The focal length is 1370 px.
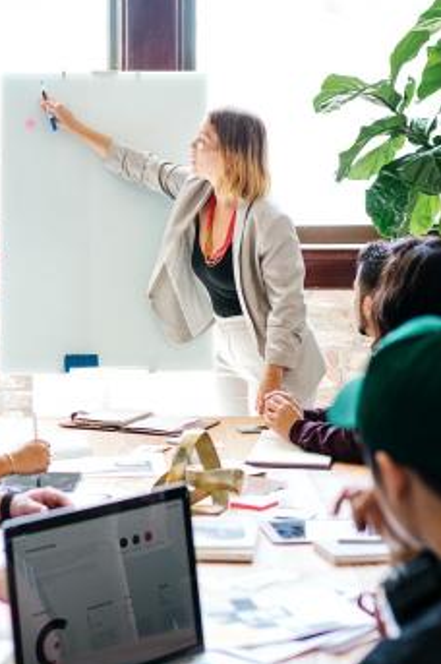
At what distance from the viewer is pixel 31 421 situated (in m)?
3.99

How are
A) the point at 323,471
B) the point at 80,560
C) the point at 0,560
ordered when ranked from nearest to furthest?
the point at 80,560, the point at 0,560, the point at 323,471

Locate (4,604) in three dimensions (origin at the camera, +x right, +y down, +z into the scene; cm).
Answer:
(-32, 40, 200)

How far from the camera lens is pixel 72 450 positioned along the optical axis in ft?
11.1

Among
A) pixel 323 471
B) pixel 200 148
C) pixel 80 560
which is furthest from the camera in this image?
pixel 200 148

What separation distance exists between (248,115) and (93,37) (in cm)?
129

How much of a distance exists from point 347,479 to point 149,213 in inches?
85.3

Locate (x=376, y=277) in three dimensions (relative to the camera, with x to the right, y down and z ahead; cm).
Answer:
(35, -12, 312)

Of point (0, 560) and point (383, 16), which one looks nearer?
point (0, 560)

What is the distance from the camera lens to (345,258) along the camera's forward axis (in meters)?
5.35

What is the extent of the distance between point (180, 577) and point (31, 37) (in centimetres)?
394

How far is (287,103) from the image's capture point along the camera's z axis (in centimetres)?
546

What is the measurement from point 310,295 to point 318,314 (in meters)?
0.08

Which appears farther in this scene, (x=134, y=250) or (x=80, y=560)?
(x=134, y=250)

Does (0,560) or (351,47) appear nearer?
(0,560)

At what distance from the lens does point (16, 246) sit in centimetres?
500

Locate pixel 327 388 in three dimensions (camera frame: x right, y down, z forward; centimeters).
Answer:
(43, 22, 547)

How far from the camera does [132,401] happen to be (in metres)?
5.38

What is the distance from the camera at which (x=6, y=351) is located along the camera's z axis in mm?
4971

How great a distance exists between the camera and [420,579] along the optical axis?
129 centimetres

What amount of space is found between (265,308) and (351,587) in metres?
2.31

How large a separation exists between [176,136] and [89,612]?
346 centimetres

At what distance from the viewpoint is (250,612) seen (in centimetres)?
205
